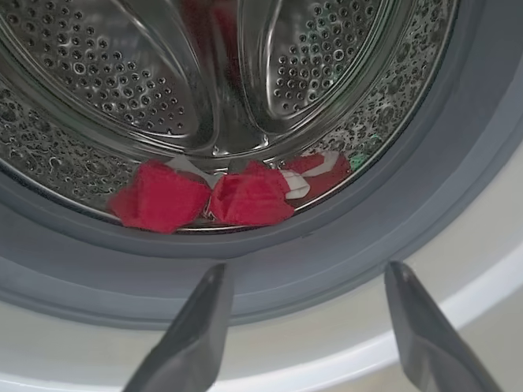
More than 10 centimetres wide: is that true of the red fabric at (160, 203)? Reply YES or NO.
=> NO
If I'm looking through this camera, how far away is the red fabric at (160, 203) in cm? Digits only.
=> 23.9
